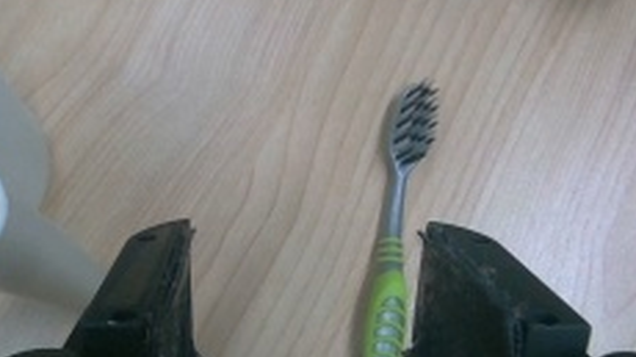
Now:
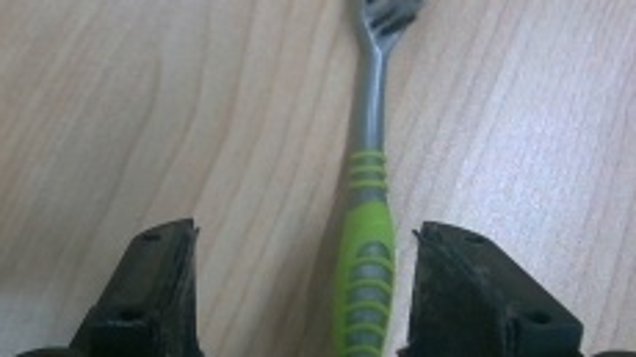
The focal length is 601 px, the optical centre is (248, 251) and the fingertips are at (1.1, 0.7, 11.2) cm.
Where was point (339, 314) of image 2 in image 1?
[367, 346]
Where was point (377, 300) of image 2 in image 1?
[394, 336]
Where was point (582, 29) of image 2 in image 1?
[539, 167]
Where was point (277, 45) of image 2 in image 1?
[332, 166]
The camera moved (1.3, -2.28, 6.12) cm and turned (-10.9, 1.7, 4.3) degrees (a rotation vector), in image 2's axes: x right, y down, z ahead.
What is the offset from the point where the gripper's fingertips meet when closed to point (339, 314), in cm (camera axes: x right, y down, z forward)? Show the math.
Match in image 1: (367, 346)
Lens distortion: small
Corrected for the turn = (367, 346) rotated by (10.9, -1.7, -4.3) degrees = (350, 222)
Shift in y = 222 − 314 = -92 px
Pixels from centre = 222 − 251 = -29 px
Depth = (focal length × move down − pixels from centre × move ahead) ÷ shift = (601 × (-2.28) − (-29) × 6.12) ÷ (-92) = (-1370.28 − (-177.48)) ÷ (-92) = -1192.8 ÷ (-92) = 13.0 cm
Right of the camera = (x − centre x) × depth ÷ focal length = (339 − 248) × 13.0 ÷ 601 = 2.0 cm
Down from the camera = (y − centre y) × depth ÷ focal length = (314 − 251) × 13.0 ÷ 601 = 1.4 cm
From the fingertips = (right, down, depth) − fingertips = (2.0, 1.4, 13.0) − (1.1, 0.7, 11.2) = (0.9, 0.7, 1.8) cm
Between the fingers? maybe
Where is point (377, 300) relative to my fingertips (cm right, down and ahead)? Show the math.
Match in image 1: (394, 336)
Lens distortion: small
Corrected for the turn = (394, 336) rotated by (10.9, -1.7, -4.3) degrees = (376, 211)
Shift in y = 211 − 300 = -89 px
Pixels from centre = 211 − 251 = -40 px
Depth = (focal length × move down − pixels from centre × move ahead) ÷ shift = (601 × (-2.28) − (-40) × 6.12) ÷ (-89) = (-1370.28 − (-244.8)) ÷ (-89) = -1125.48 ÷ (-89) = 12.6 cm
Right of the camera = (x − centre x) × depth ÷ focal length = (377 − 248) × 12.6 ÷ 601 = 2.7 cm
Down from the camera = (y − centre y) × depth ÷ focal length = (300 − 251) × 12.6 ÷ 601 = 1.0 cm
From the fingertips = (right, down, depth) − fingertips = (2.7, 1.0, 12.6) − (1.1, 0.7, 11.2) = (1.6, 0.3, 1.4) cm
Between the fingers? maybe
